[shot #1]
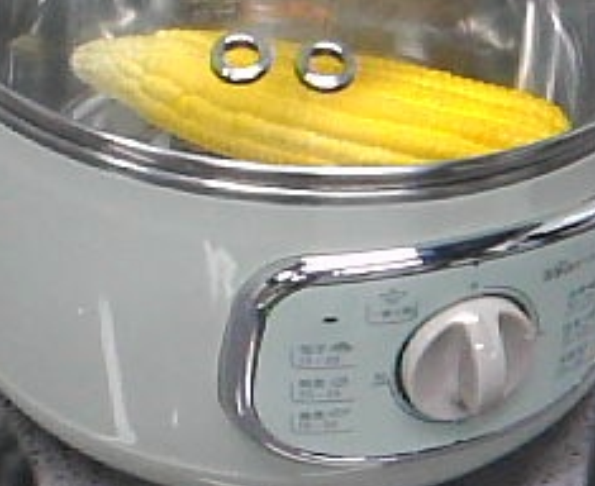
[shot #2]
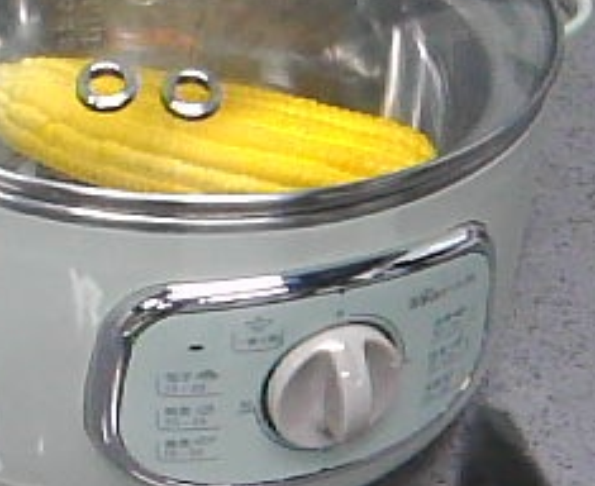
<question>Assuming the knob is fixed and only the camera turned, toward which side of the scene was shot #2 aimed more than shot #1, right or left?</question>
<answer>right</answer>
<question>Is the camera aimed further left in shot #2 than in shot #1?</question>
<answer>no</answer>
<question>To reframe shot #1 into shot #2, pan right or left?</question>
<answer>right</answer>
